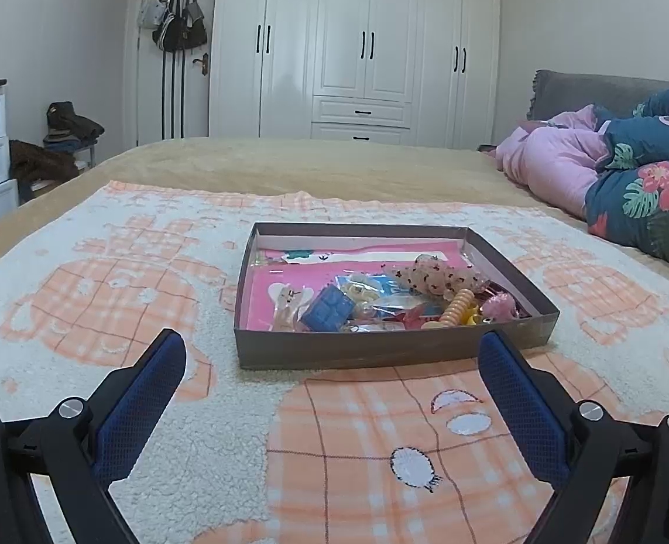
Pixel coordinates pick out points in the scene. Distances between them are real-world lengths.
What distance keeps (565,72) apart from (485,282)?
2.376 meters

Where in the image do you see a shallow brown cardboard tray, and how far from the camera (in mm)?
[391,352], 285 mm

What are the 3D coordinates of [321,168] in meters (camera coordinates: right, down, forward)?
(-0.038, -0.305, 1.035)

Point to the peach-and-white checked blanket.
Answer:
[37, 284]

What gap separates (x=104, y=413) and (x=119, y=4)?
3619 mm

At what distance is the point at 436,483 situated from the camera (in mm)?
184

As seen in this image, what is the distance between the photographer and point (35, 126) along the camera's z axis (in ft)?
4.977

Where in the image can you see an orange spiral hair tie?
(457, 307)

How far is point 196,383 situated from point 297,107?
264.2 centimetres

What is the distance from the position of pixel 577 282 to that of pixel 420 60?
2659mm

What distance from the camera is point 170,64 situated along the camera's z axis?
8.587 ft

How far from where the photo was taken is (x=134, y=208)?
570 millimetres

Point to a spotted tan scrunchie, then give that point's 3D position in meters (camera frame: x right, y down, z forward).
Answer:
(432,274), at (0.099, 0.004, 0.355)

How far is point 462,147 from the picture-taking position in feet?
9.253

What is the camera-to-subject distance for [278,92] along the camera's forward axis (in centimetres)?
245.3

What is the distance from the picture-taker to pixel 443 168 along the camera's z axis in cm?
123.7

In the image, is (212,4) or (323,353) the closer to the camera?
(323,353)

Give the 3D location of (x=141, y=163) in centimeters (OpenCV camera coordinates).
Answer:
(-59.2, -32.1, 95.4)

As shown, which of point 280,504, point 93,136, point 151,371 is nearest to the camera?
point 151,371

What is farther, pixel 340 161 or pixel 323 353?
pixel 340 161

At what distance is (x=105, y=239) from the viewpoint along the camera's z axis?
1.452 ft
